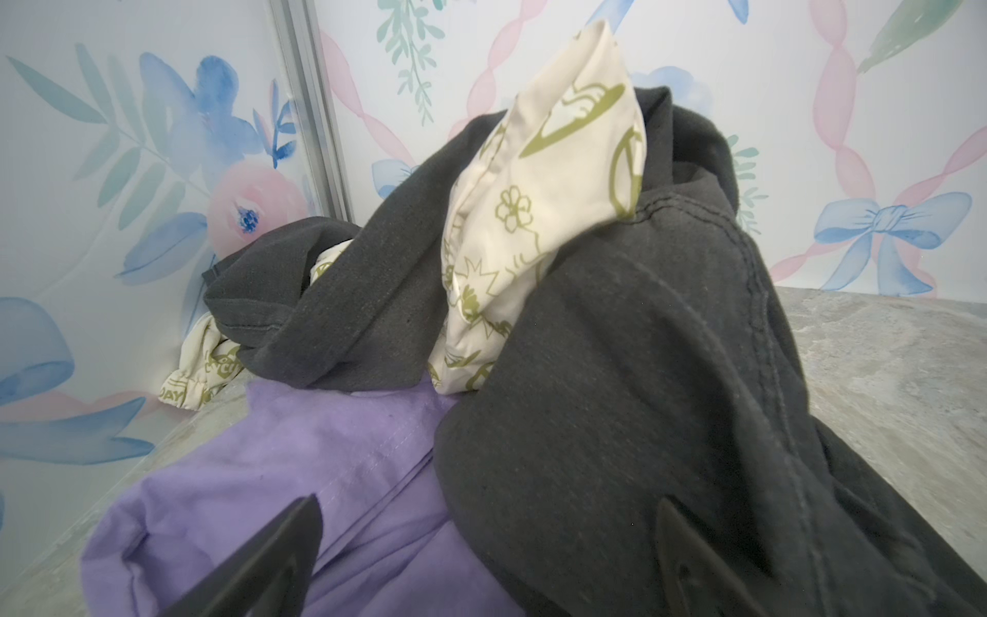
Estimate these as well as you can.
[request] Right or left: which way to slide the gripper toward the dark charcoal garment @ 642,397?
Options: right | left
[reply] right
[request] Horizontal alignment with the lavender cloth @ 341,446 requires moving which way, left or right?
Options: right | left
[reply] left
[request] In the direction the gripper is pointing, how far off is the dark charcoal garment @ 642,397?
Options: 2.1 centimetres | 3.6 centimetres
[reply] 2.1 centimetres
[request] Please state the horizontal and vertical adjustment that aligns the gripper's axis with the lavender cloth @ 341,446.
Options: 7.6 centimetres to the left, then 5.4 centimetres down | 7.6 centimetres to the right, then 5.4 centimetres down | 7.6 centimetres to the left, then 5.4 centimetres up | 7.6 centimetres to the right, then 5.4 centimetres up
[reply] 7.6 centimetres to the left, then 5.4 centimetres down
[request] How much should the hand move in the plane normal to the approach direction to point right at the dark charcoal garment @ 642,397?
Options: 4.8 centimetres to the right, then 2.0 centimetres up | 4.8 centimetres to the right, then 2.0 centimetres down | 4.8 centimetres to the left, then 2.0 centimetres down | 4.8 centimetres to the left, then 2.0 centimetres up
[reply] 4.8 centimetres to the right, then 2.0 centimetres up
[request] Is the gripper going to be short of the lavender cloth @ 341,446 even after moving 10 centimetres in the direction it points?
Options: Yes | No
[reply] No
